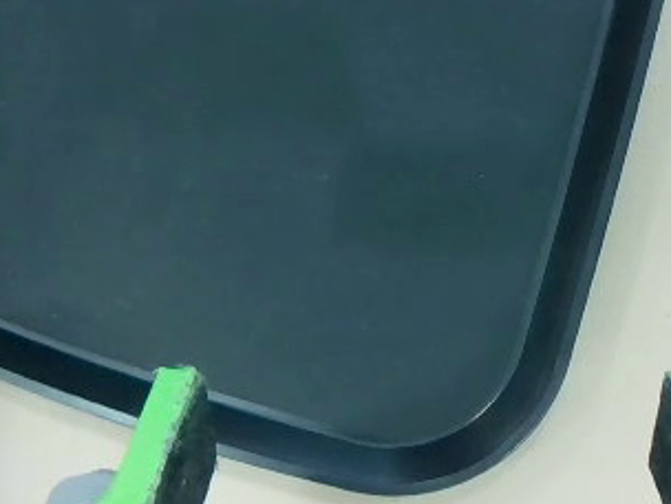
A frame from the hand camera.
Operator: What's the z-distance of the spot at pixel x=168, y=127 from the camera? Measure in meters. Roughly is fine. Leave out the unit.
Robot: 0.27
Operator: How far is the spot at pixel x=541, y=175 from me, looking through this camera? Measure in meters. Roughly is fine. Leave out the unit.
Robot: 0.27
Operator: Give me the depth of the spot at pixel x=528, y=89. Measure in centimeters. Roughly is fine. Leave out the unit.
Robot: 27
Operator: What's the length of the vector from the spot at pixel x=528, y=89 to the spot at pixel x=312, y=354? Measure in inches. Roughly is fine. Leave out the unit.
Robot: 5
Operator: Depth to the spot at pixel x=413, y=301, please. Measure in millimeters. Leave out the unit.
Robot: 272
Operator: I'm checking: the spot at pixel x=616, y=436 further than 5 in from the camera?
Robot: yes
